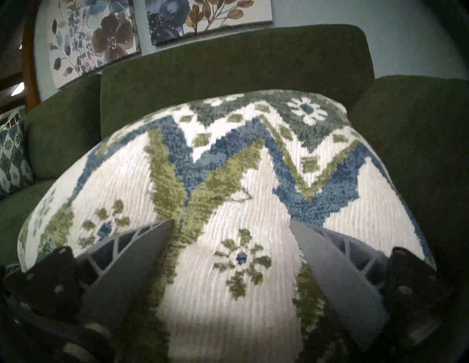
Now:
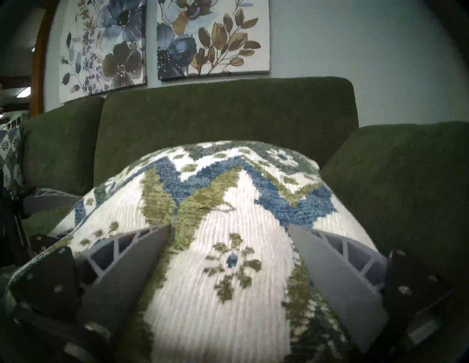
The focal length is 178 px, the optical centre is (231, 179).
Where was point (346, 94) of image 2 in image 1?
[358, 42]
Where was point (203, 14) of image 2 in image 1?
out of view
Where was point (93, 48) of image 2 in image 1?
[80, 27]
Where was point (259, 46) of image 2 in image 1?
out of view
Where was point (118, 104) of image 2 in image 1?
[115, 79]
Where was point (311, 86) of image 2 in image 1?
[322, 34]
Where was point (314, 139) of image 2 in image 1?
[329, 93]
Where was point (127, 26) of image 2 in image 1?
out of view
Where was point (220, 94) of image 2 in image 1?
[222, 51]
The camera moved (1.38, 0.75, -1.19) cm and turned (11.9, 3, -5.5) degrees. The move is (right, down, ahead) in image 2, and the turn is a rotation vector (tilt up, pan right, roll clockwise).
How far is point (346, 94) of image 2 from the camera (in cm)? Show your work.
Match in image 1: (358, 42)
Lens distortion: too large to triangulate
Depth by eye: about 55.6 cm
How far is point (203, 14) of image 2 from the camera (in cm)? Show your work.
Match in image 1: out of view, so can't triangulate
Depth by eye: about 80.1 cm
